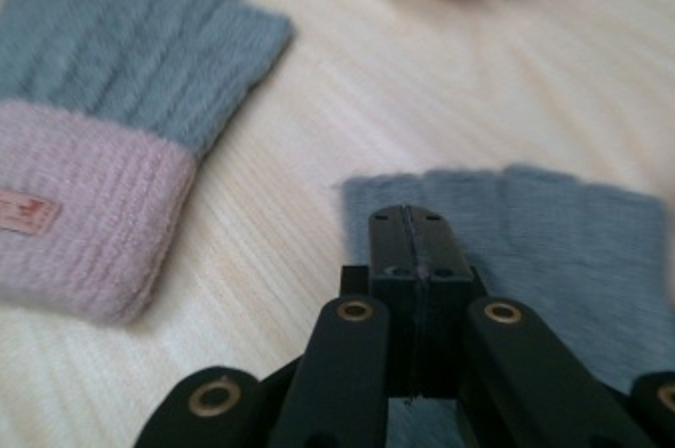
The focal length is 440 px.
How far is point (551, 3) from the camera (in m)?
0.165
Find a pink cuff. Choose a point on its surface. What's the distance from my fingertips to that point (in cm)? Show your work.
Where the fingertips would meet: at (394, 233), depth: about 11.2 cm
Pink cuff: at (75, 265), depth: about 11.1 cm
Ahead = object depth - fingertip depth = 11.1 - 11.2 = -0.1 cm
Right of the fingertips: about -8.2 cm
Down from the fingertips: about 0.8 cm
Distance = sqrt(ahead^2 + right^2 + down^2) = sqrt((-0.1)^2 + (-8.2)^2 + 0.8^2) = 8.2 cm
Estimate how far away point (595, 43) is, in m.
0.158
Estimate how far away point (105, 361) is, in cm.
11.7
